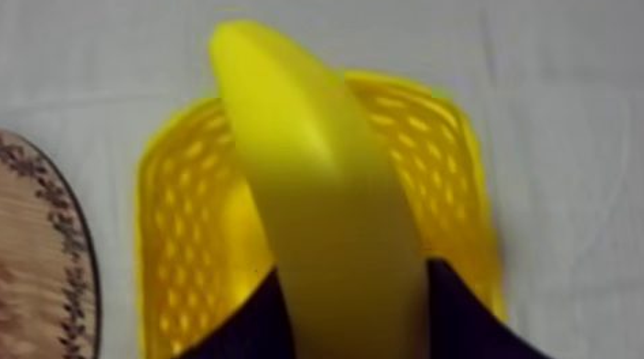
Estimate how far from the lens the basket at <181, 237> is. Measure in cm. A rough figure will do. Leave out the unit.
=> 30
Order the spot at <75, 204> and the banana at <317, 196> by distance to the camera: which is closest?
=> banana at <317, 196>
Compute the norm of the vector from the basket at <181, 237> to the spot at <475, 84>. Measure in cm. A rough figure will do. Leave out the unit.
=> 24
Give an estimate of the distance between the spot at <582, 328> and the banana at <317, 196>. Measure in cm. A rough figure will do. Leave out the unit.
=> 31
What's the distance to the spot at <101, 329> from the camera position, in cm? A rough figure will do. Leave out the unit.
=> 35
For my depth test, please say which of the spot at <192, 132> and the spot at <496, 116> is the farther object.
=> spot at <496, 116>
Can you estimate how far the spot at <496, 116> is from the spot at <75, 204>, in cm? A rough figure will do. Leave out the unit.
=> 32
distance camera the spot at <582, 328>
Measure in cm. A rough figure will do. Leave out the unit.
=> 33
